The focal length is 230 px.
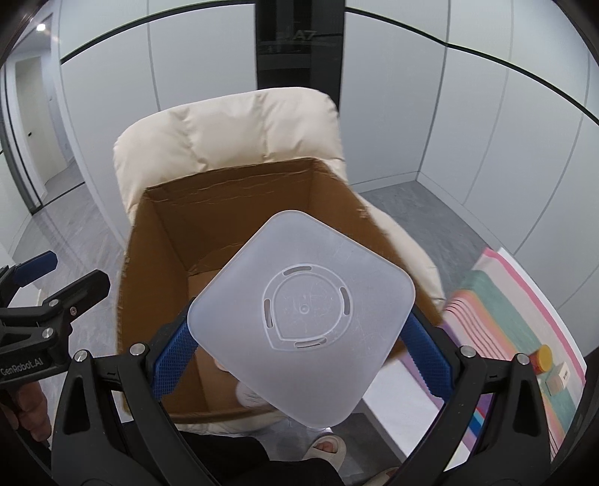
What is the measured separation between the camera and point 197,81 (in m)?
0.616

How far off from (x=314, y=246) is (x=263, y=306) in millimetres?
35

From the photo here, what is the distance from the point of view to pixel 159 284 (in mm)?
269

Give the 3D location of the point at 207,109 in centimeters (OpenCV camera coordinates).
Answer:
(-19.5, -26.6, 40.7)

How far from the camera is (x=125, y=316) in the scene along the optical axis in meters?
0.159

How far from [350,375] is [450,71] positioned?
1.562 metres

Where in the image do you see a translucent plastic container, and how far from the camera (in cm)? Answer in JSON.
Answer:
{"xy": [303, 310], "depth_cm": 9.0}

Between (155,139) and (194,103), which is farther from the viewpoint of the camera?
(194,103)

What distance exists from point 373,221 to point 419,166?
148.7cm

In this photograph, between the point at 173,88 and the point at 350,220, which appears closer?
the point at 350,220

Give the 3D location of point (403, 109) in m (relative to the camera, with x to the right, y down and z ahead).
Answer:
(0.572, -0.695, 1.046)

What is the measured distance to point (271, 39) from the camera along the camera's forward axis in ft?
1.987

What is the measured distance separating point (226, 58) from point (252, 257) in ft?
2.743

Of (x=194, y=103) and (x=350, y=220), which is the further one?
(x=194, y=103)

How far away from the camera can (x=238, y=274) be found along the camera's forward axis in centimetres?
9.7

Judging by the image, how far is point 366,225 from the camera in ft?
0.840

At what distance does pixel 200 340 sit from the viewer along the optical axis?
0.084m

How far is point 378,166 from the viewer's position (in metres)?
1.273
